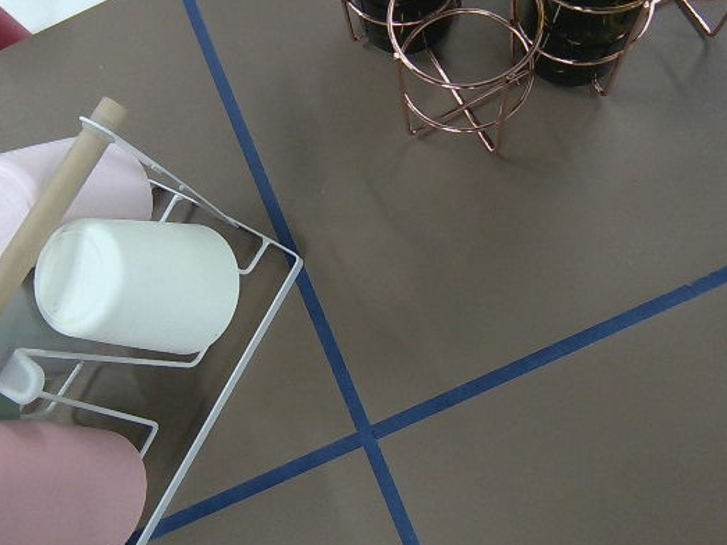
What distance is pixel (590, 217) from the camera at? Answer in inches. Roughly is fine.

17 inches.

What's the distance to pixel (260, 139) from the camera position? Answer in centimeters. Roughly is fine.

48 centimeters.

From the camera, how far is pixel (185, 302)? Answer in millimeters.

339 millimeters.

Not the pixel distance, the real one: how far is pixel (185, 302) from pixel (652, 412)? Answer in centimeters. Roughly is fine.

30 centimeters.

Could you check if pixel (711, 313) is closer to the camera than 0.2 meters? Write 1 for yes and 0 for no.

0

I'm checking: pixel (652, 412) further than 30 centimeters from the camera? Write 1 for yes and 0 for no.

1

